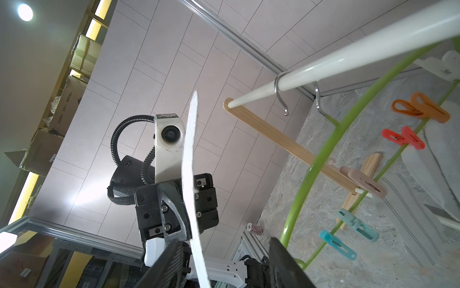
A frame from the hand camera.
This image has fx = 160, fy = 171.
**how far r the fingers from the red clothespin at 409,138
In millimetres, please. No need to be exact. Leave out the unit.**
276

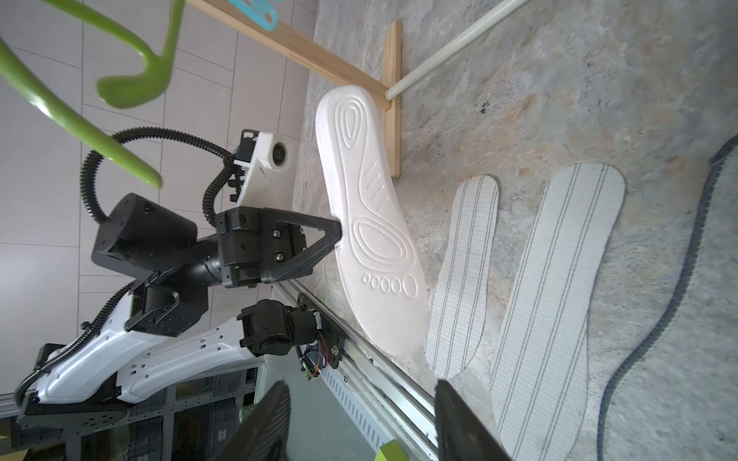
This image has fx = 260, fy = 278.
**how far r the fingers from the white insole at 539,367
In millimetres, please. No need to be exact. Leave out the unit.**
223

